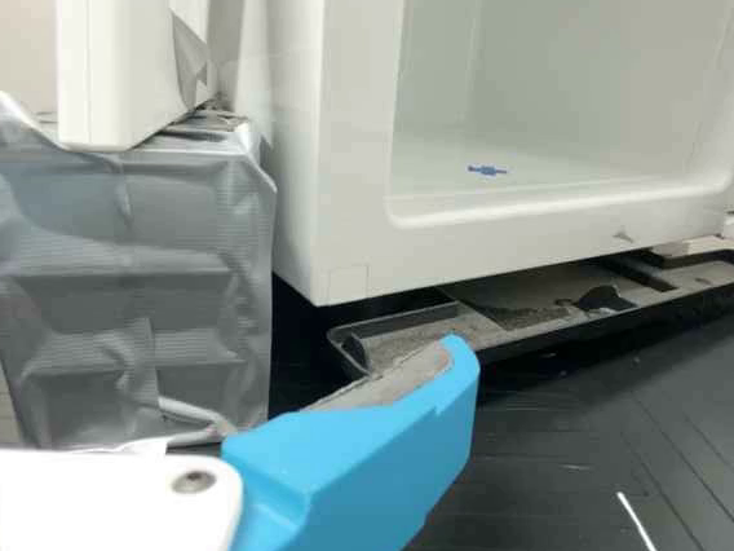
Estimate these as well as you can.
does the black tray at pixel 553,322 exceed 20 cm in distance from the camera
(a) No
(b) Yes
b
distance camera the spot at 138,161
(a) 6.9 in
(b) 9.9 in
a
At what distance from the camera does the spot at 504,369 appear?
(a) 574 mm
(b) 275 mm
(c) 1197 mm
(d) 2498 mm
b
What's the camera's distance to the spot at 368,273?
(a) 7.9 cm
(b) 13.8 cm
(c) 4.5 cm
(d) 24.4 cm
d
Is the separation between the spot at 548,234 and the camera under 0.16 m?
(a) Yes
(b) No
b
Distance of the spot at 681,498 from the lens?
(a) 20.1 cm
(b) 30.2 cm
a
